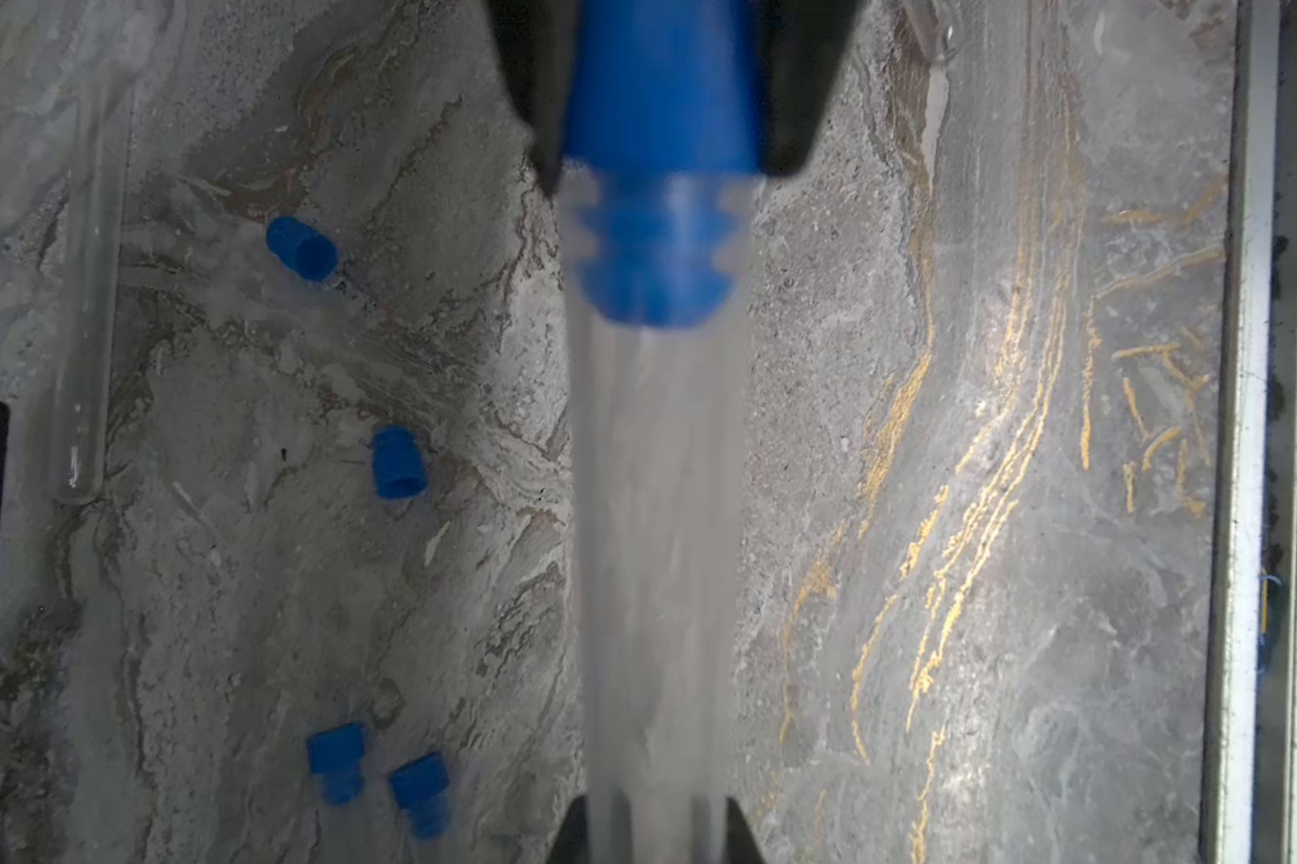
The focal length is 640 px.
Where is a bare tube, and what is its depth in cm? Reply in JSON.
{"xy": [100, 147], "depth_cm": 24.1}
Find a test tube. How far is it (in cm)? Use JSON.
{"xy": [422, 780], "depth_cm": 19.7}
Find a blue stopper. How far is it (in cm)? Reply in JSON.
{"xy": [302, 247], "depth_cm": 21.7}
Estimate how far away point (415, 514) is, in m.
0.214
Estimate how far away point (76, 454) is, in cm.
22.5
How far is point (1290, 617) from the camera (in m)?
0.190
